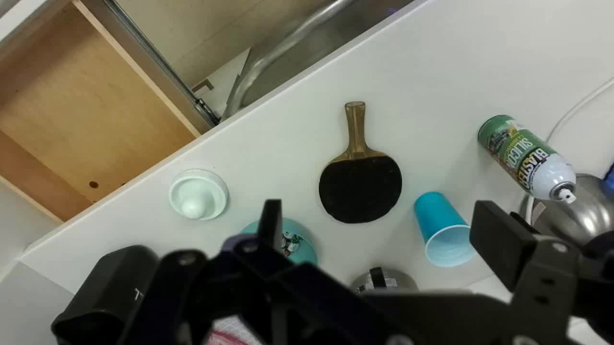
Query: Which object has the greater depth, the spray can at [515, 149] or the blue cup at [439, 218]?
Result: blue cup
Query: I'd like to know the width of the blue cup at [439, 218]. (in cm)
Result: 8
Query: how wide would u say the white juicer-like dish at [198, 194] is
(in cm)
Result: 10
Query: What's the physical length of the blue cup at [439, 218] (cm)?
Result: 14
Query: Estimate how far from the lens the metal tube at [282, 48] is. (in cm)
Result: 61
